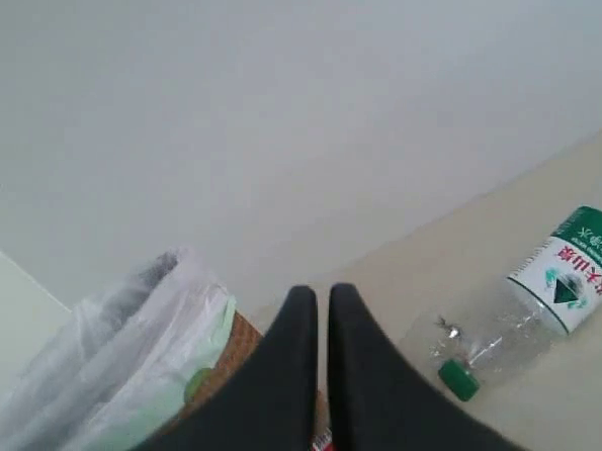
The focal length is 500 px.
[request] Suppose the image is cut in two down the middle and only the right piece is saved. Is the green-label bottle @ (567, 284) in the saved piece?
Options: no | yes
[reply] yes
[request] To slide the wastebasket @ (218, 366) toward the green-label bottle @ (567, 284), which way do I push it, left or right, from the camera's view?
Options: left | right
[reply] right
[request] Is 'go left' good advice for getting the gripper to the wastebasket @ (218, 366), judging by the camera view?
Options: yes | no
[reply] yes
